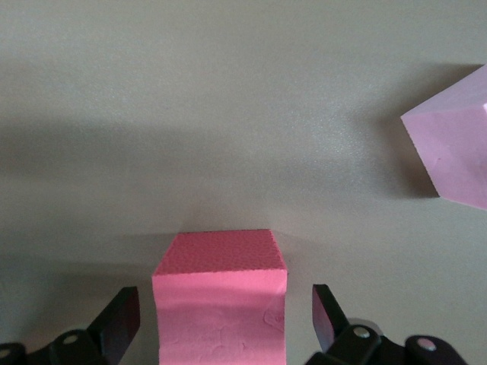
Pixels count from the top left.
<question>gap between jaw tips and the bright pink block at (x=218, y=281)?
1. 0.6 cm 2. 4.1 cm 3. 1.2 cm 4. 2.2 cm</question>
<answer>2</answer>
